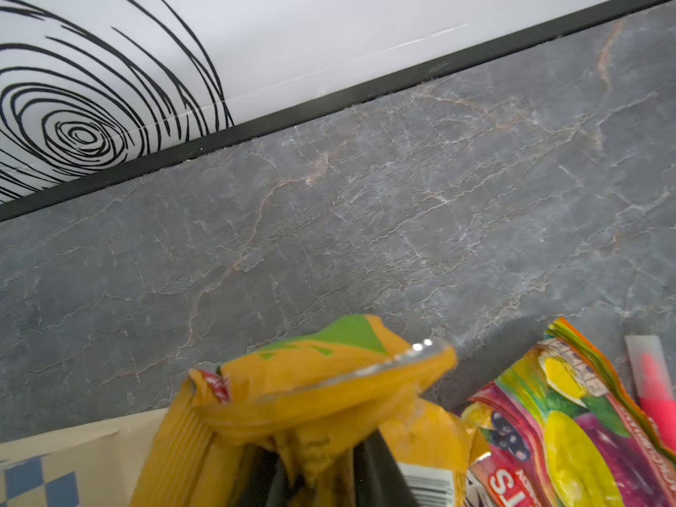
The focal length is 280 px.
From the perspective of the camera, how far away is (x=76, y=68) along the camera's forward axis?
0.750 ft

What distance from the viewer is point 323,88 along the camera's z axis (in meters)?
0.303

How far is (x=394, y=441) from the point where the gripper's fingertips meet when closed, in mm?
28

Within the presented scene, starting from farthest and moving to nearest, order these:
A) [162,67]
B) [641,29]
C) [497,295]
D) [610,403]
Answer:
[641,29] > [162,67] > [497,295] > [610,403]

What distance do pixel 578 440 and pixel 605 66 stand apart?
0.968 ft

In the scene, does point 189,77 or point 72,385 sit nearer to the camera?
point 72,385

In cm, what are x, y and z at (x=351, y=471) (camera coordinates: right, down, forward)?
(0.3, 5.2, 7.1)

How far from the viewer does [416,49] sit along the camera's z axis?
0.968 feet

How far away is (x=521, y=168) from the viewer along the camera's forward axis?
0.243 meters

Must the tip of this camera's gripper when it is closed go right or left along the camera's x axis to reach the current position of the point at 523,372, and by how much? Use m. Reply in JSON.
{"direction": "right", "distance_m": 0.118}

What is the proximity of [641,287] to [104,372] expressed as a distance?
41.0cm

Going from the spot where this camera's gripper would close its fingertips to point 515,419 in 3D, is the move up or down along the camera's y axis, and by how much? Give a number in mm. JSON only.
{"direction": "down", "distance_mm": 34}

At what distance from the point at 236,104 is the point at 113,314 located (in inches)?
8.68

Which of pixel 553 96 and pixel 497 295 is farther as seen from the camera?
pixel 553 96

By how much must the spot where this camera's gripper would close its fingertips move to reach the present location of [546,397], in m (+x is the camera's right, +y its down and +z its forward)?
(0.123, 0.025, 0.071)

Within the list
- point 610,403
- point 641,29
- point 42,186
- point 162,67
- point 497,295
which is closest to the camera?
point 610,403

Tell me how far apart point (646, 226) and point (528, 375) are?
15.3 centimetres

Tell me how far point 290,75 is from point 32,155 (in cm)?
27.3

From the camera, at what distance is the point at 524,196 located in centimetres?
23.6

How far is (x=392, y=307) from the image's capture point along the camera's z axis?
0.219 meters

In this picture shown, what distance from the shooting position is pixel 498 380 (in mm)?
180

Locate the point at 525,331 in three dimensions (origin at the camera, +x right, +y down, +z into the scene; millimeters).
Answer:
(133, 52, 206)

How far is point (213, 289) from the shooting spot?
23.4cm

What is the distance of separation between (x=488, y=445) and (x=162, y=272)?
0.263 m

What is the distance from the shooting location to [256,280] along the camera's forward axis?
0.767 feet

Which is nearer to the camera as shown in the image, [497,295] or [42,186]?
[497,295]

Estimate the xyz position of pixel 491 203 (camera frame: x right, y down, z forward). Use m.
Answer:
(0.125, -0.038, 0.237)
